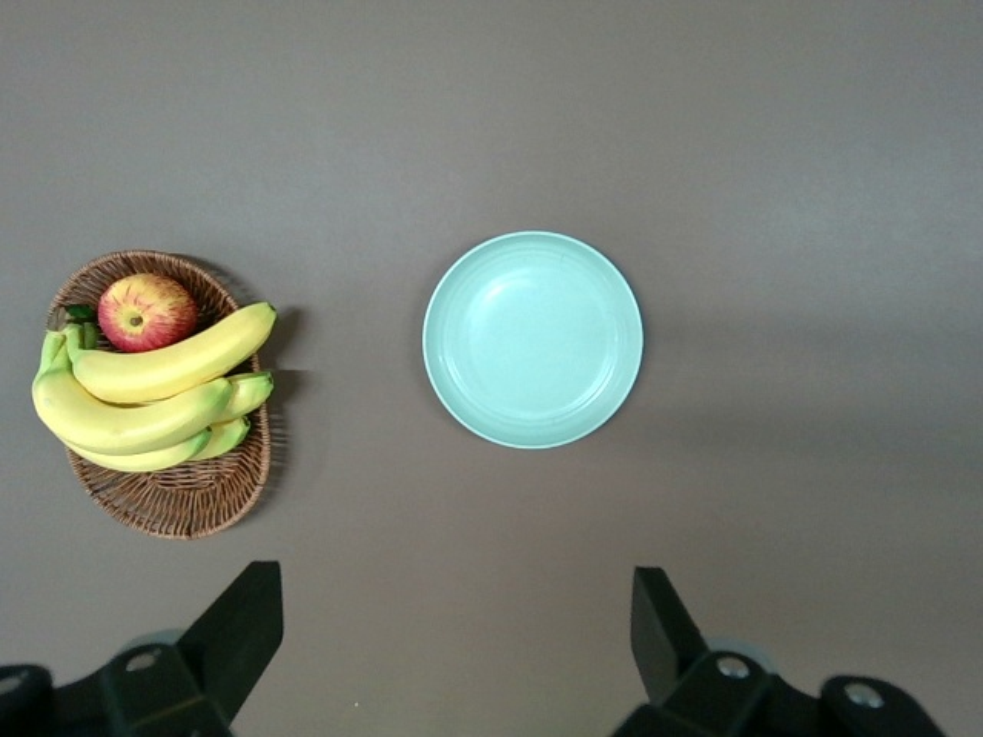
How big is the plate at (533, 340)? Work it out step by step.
Physical span ≈ 19.9 cm
Opposite edges: (423, 340), (642, 340)
Span in pixels = 642 - 423 = 219 px
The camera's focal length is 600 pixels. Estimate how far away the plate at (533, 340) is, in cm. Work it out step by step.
Distance from the camera = focal length * physical span / span in pixels = 600 * 19.9 / 219 = 54.5 cm
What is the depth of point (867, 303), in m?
0.54
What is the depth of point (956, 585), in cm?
58.8
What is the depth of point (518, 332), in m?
0.56
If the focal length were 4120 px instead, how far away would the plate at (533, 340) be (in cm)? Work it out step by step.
Distance from the camera = focal length * physical span / span in pixels = 4120 * 19.9 / 219 = 374.4 cm
